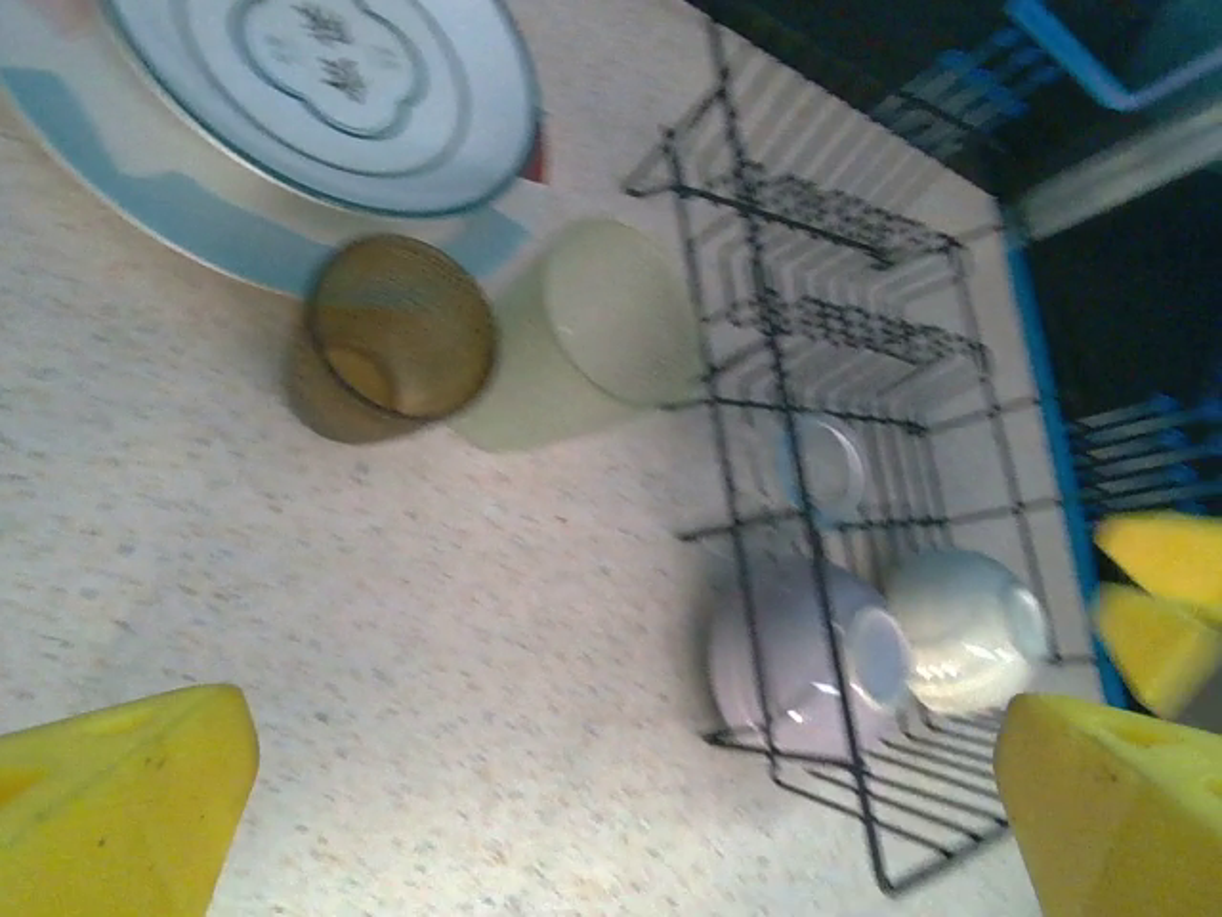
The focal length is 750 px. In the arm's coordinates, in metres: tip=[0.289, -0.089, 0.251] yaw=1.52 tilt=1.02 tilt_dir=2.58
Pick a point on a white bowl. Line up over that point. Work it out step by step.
White bowl: at (965, 621)
Where the gripper would land: (220, 731)
Gap right in the image ≈ 0.396 m
Gap up in the image ≈ 0.070 m
Image right, in the arm's axes = (cos(yaw), sin(yaw)) = (cos(1.52), sin(1.52)) = (0.051, 0.999)
Image up, in the arm's axes = (-sin(yaw), cos(yaw)) = (-0.999, 0.051)
Move = gap right × image right + gap up × image up = 0.396 × (0.051, 0.999) + 0.070 × (-0.999, 0.051) = (-0.050, 0.399) m
Goal = tip + move = (0.289, -0.089) + (-0.050, 0.399) = (0.239, 0.310) m
Length of the move = √((-0.050)² + 0.399²) = 0.402 m
Lined up to begin with (within 0.02 m)? 0.402 ≥ 0.02, so no
